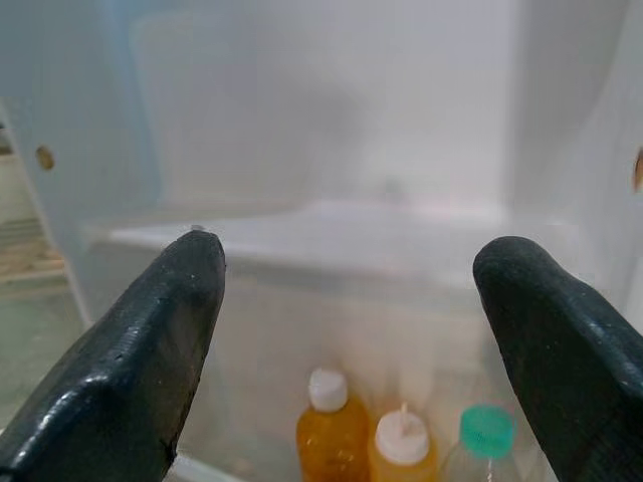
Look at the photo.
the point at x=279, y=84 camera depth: 25.3 cm.
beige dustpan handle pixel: Can't see any beige dustpan handle.
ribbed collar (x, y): No ribbed collar in view.
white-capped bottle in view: Yep.
